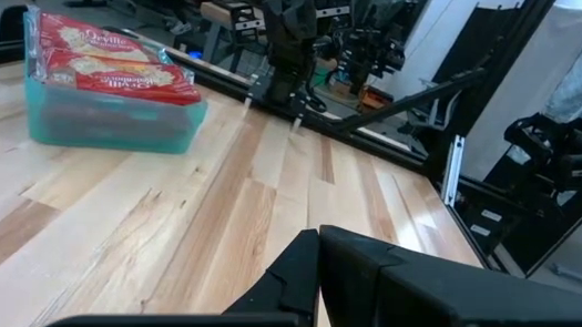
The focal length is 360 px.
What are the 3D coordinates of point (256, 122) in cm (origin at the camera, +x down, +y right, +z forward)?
(-7.9, -6.8, 70.3)

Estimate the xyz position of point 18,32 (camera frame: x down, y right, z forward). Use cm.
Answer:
(-20.8, -43.5, 56.6)

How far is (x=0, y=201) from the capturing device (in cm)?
28.0

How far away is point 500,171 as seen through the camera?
0.90m

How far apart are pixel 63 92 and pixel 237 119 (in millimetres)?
344

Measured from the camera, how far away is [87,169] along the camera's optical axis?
0.36 m

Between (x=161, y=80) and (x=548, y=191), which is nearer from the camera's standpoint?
(x=161, y=80)

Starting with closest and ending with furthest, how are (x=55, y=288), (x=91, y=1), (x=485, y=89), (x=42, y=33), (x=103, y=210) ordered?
1. (x=55, y=288)
2. (x=103, y=210)
3. (x=42, y=33)
4. (x=485, y=89)
5. (x=91, y=1)

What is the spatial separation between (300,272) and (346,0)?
1.998 feet

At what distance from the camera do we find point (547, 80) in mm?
1036

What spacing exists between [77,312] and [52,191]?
0.437ft

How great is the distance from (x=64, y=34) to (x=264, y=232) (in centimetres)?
35.4

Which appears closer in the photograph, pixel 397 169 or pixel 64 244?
pixel 64 244

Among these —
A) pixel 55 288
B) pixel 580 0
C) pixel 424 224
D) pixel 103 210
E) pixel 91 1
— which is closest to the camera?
pixel 55 288

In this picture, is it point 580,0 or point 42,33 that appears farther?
point 580,0

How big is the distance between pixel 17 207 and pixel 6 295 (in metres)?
0.09

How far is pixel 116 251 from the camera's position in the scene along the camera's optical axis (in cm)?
28.5

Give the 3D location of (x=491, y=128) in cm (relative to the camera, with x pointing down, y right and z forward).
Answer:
(-8.5, 48.8, 88.4)

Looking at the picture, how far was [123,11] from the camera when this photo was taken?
458.6cm

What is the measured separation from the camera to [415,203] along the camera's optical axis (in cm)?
66.3

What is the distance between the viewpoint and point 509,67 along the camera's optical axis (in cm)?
70.8

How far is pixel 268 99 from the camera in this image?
75.7cm

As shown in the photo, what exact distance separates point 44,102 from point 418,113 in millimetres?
691
